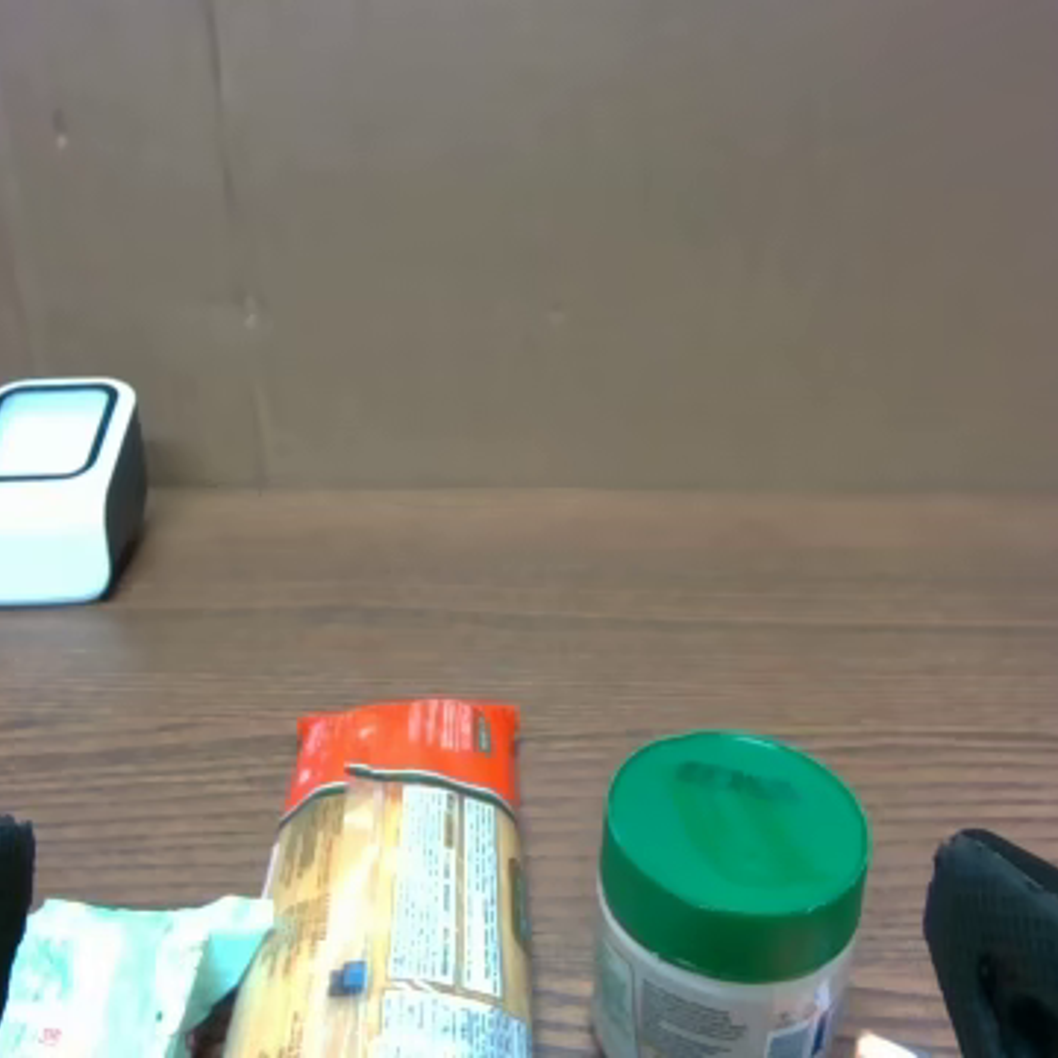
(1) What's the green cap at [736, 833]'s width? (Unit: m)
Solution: 0.061 meters.
